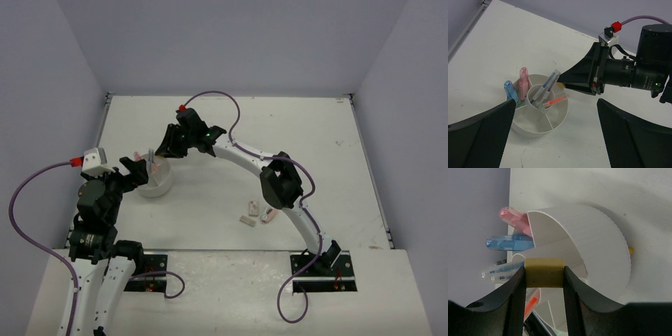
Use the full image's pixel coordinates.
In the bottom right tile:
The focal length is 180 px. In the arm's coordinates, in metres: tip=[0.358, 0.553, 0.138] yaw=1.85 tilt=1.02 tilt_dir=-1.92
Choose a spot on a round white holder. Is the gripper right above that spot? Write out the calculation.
Round white holder: pixel (602, 249)
Going straight down, the gripper lands at: (624, 237)
Gap right in the picture: about 0.016 m, ignoring height (the point only appears left of the landing spot because of the viewpoint)
Gap up in the picture: about 0.005 m, ignoring height (the point only appears below the landing spot because of the viewpoint)
Picture right, in the arm's axes = (cos(yaw), sin(yaw)) = (cos(1.85), sin(1.85)) = (-0.276, 0.961)
Picture up, in the arm's axes = (-sin(yaw), cos(yaw)) = (-0.961, -0.276)
Move = gap right * picture right + gap up * picture up = 0.016 * (-0.276, 0.961) + 0.005 * (-0.961, -0.276) = (-0.009, 0.014) m
New position = tip + move = (0.358, 0.553) + (-0.009, 0.014) = (0.349, 0.567) m
Length of the move = sqrt((-0.009)^2 + 0.014^2) = 0.017 m
Lined up (within 0.02 m)? 0.017 < 0.02, so yes
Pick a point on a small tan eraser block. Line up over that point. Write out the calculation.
Small tan eraser block: pixel (543, 273)
Going straight down, the gripper lands at: (624, 237)
Gap right in the picture: about 0.011 m, ignoring height (the point only appears left of the landing spot because of the viewpoint)
Gap up in the picture: about 0.000 m
Picture right, in the arm's axes = (cos(yaw), sin(yaw)) = (cos(1.85), sin(1.85)) = (-0.276, 0.961)
Picture up, in the arm's axes = (-sin(yaw), cos(yaw)) = (-0.961, -0.276)
Move = gap right * picture right + gap up * picture up = 0.011 * (-0.276, 0.961) + 0.000 * (-0.961, -0.276) = (-0.003, 0.011) m
New position = tip + move = (0.358, 0.553) + (-0.003, 0.011) = (0.355, 0.564) m
Length of the move = sqrt((-0.003)^2 + 0.011^2) = 0.011 m
Lined up before moving (within 0.02 m)? 0.011 < 0.02, so yes
